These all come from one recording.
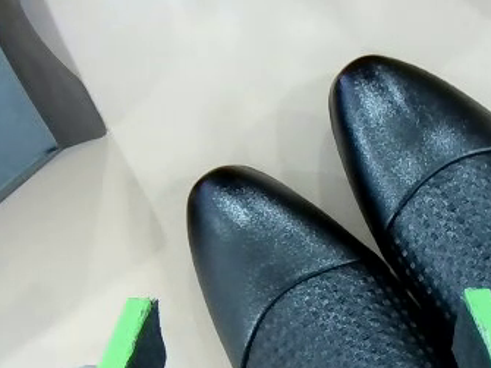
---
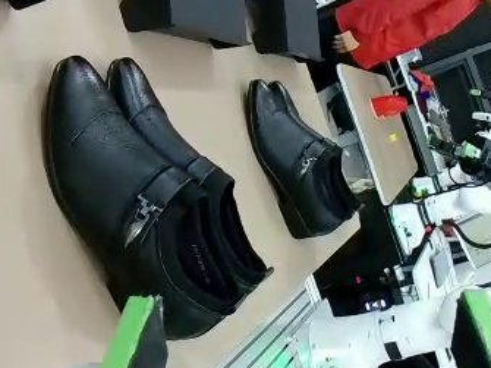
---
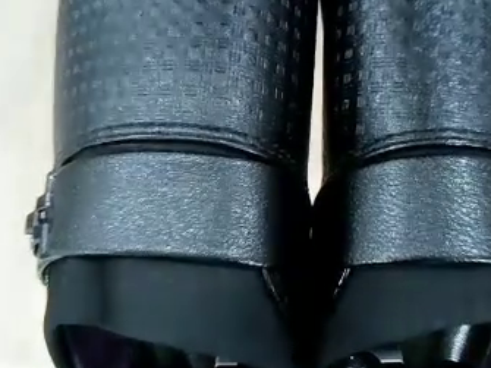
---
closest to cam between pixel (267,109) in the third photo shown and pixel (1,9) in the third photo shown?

pixel (267,109) in the third photo shown

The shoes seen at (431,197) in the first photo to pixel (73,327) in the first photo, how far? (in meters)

around 0.206 meters

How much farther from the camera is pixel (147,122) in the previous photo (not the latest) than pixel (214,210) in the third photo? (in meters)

0.407 meters

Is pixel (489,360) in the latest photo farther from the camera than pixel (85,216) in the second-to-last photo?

no

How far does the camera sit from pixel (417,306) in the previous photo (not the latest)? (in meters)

around 1.005 meters

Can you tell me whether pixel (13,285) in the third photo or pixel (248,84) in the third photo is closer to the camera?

pixel (248,84) in the third photo

